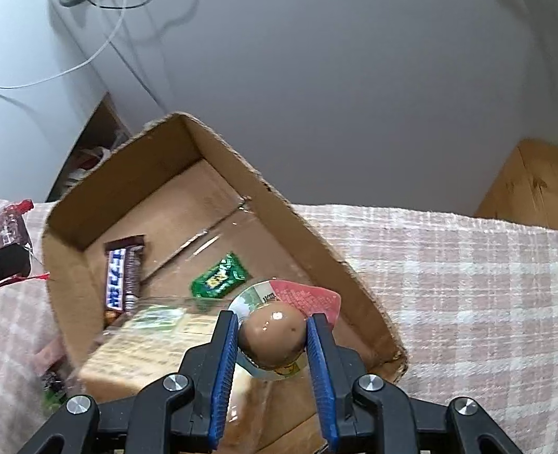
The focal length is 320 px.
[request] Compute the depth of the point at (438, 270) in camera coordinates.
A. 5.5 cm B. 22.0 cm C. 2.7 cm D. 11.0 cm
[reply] B
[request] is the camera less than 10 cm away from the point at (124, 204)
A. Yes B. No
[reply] B
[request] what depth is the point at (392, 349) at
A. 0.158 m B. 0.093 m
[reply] A
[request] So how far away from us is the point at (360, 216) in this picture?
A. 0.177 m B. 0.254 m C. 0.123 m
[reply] B
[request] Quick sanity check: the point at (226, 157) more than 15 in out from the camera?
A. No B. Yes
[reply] A
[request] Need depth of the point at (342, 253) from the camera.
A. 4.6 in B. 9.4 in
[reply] B
